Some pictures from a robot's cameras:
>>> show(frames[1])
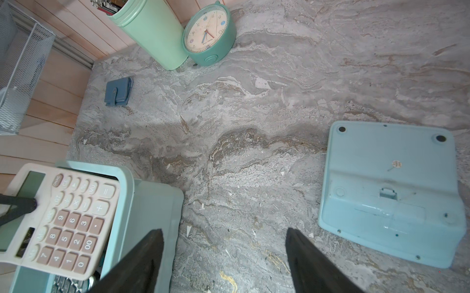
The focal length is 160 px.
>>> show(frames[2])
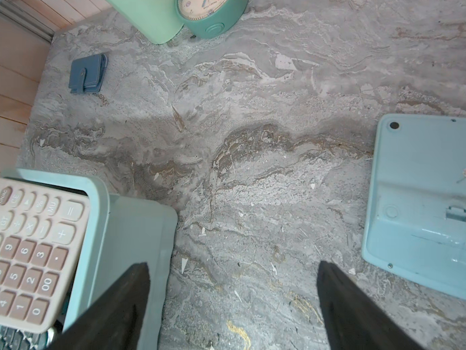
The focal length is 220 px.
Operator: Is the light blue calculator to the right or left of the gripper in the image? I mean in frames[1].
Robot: right
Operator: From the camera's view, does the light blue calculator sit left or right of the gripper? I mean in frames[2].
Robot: right
